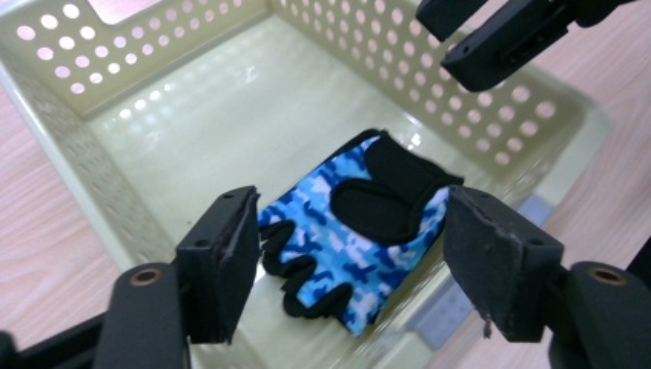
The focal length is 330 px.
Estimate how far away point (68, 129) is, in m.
0.195
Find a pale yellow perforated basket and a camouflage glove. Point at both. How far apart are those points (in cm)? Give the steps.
Pale yellow perforated basket: at (191, 102), depth ≈ 27.2 cm
Camouflage glove: at (350, 226), depth ≈ 19.4 cm
Difference across the image ≈ 15.5 cm
Depth difference = 27.2 - 19.4 = 7.8 cm
Straight-line distance = sqrt(difference across the image^2 + depth difference^2) = sqrt(15.5^2 + 7.8^2) = 17.4 cm
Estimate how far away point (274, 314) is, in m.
0.196
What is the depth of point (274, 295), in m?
0.201
